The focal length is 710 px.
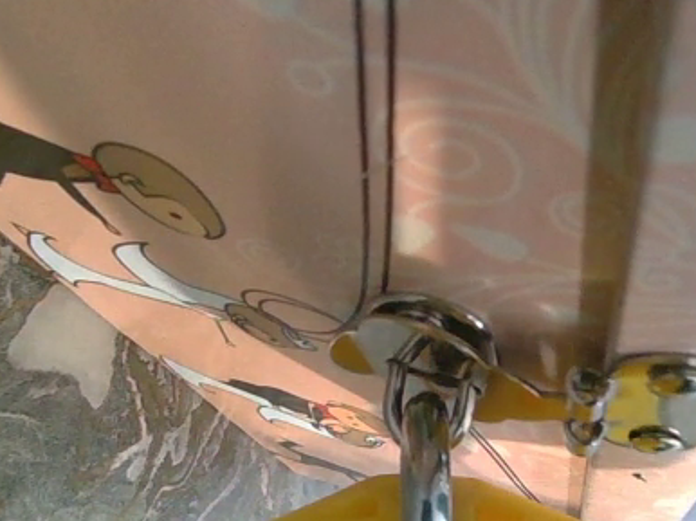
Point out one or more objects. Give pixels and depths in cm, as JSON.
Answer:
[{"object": "padlock", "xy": [424, 438], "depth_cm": 6.5}, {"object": "hasp", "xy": [650, 402], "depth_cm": 6.5}]

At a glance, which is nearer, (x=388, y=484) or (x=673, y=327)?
(x=673, y=327)

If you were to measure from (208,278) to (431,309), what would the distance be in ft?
0.085

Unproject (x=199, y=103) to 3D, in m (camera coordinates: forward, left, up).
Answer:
(0.051, 0.010, 0.011)

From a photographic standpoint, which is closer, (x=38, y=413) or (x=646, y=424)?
(x=646, y=424)

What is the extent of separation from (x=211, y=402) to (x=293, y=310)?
6.6 cm

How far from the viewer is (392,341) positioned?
71mm

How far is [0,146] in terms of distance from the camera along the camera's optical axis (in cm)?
6.4

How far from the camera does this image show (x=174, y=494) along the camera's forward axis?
0.436 ft

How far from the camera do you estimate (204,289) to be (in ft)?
0.267

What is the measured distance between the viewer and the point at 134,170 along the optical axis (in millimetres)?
61

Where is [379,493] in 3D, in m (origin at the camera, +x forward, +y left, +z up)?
(0.084, -0.004, -0.028)

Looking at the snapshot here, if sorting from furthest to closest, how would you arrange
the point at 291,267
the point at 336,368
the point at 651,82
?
the point at 336,368
the point at 291,267
the point at 651,82

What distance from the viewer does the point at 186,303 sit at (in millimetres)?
88

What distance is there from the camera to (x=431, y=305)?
0.216ft

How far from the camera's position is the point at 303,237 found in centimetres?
6.3

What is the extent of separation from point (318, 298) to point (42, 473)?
0.055 m
